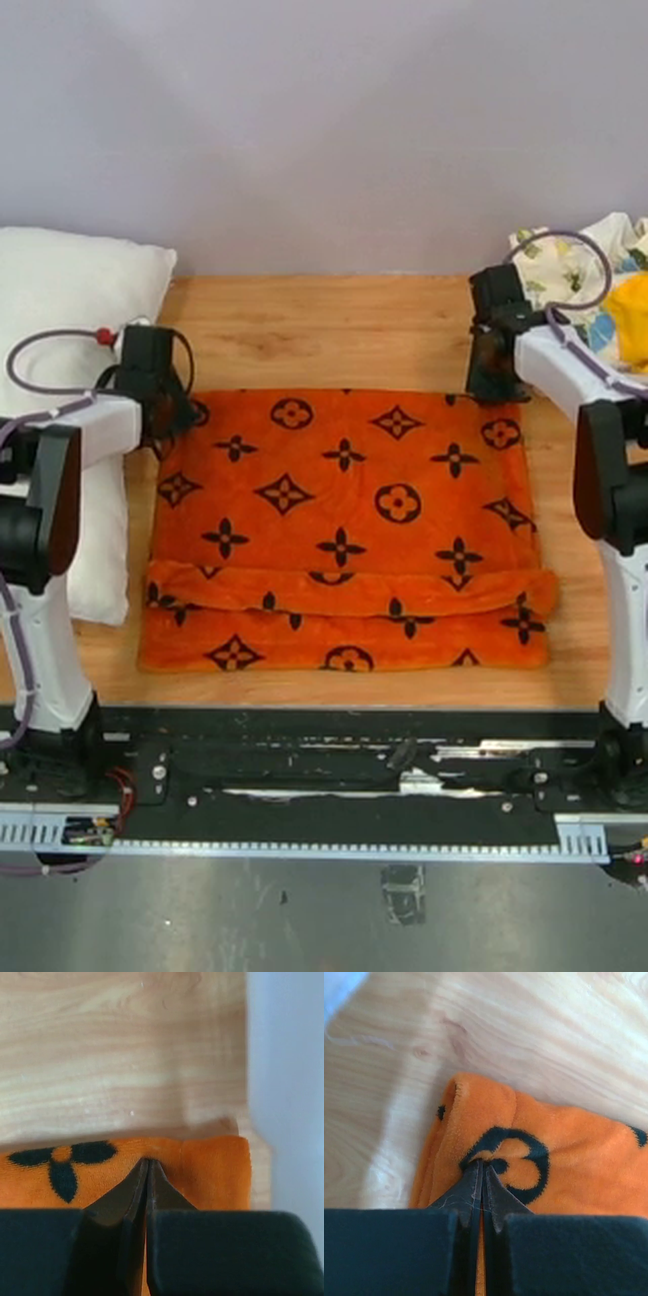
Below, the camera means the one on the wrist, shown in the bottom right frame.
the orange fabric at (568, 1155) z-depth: 0.16 m
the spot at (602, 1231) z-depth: 0.03 m
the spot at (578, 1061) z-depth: 0.16 m
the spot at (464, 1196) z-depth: 0.09 m
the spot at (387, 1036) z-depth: 0.13 m
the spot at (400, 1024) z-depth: 0.13 m
